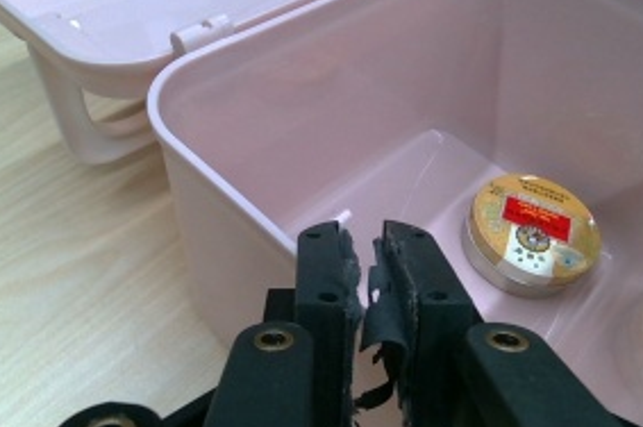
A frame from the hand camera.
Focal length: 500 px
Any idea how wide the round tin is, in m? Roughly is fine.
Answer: About 0.07 m
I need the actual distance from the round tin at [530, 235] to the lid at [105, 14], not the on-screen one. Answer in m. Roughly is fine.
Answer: About 0.24 m
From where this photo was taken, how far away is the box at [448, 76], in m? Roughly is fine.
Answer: About 0.29 m
